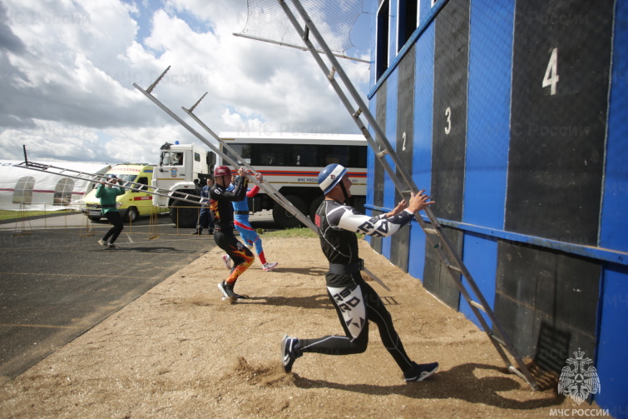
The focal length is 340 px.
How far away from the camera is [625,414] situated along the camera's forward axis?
7.40ft

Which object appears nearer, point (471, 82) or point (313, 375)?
point (313, 375)

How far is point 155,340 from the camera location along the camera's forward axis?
3.76 meters

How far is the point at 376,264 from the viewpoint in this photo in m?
7.52

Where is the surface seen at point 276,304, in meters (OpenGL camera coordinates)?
(-0.55, -1.39, -4.99)

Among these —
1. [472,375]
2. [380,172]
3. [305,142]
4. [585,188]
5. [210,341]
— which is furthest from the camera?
[305,142]

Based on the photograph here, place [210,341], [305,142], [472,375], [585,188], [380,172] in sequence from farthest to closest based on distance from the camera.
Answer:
[305,142], [380,172], [210,341], [472,375], [585,188]

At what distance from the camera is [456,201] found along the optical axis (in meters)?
4.53

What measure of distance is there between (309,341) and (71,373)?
7.06ft

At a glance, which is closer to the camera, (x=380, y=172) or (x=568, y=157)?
(x=568, y=157)

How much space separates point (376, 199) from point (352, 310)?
6187mm

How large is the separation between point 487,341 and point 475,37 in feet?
11.4

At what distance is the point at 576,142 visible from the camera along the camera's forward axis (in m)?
2.61

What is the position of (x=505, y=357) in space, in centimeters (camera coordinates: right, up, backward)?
(164, -127, -295)

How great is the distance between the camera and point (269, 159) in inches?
550

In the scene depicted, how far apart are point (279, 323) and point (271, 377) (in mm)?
1278

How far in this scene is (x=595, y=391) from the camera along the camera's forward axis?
8.10ft

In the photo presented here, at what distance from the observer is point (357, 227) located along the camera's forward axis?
248cm

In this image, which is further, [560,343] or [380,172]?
[380,172]

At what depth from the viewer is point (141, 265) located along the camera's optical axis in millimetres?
7503

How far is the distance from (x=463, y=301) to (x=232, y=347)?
2.89 m

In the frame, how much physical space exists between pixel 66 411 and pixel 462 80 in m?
5.23

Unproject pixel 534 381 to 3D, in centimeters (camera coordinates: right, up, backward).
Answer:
(177, -138, -276)
